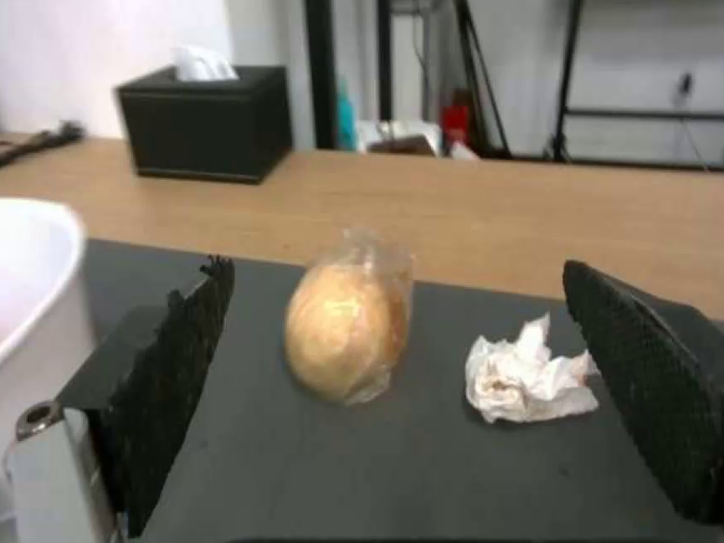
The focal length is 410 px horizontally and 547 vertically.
Please tell me the depth of the crumpled tissue at 529,377 as seen from the camera. Use cm. Return JSON.
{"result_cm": 24.2}
Please tell me the depth of point 399,63 as seen from the camera. Use cm. Return JSON.
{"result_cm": 158.9}
Please tell me the depth of point 495,532 as seen from the camera. Use cm. Return JSON.
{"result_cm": 20.8}
Please tell me the depth of point 126,243 as seen from the camera. Use cm. Return JSON.
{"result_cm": 45.0}
Please tell me the depth of point 425,290 as seen from the camera. Use cm. Return JSON.
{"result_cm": 35.9}
Please tell me the depth of point 170,438 as seen from the camera. Use cm. Return JSON.
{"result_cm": 9.1}
Depth reading at point 172,540 in cm? Return JSON.
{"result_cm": 22.5}
